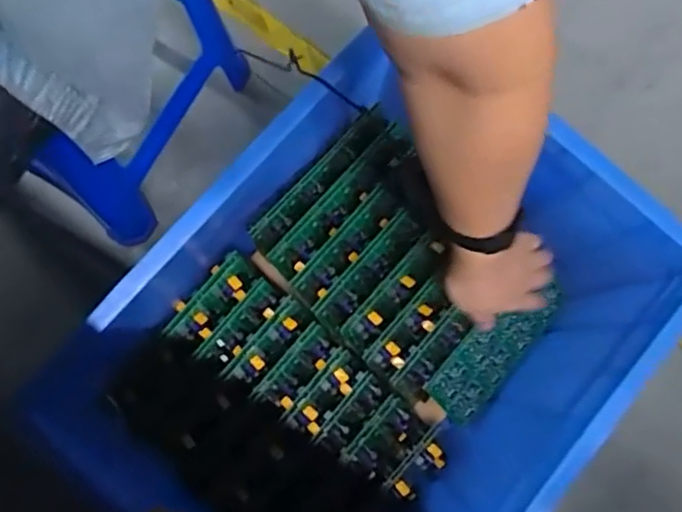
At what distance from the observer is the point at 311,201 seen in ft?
2.28

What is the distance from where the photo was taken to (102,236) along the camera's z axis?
90.0 centimetres

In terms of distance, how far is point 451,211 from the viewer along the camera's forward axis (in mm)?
462

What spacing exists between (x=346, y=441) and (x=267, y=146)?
1.111 feet

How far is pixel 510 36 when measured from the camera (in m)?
0.31

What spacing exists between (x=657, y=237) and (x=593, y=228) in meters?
0.07

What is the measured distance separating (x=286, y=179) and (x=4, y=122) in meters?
0.35

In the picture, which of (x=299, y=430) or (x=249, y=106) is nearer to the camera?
(x=299, y=430)

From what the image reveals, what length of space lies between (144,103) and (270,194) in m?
0.18

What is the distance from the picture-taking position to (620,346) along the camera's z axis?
23.33 inches

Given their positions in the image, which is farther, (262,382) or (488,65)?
(262,382)

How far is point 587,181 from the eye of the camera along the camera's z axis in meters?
0.60

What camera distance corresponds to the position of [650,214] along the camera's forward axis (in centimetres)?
55.9

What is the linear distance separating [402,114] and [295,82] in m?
0.31

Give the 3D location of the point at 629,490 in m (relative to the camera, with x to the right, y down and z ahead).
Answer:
(0.409, 0.332, 0.852)

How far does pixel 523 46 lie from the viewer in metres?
0.31

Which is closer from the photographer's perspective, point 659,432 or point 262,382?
point 262,382

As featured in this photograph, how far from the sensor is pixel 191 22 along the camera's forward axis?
0.75 metres

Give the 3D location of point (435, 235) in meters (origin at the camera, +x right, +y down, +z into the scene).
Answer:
(0.111, -0.024, 0.699)

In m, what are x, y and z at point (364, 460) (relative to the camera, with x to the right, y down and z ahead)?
(0.026, 0.228, 0.671)

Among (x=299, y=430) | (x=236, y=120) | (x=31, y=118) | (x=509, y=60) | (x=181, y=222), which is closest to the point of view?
(x=509, y=60)

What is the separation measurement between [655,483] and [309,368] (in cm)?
55.0

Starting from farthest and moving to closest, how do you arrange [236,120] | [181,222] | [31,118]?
[236,120], [181,222], [31,118]
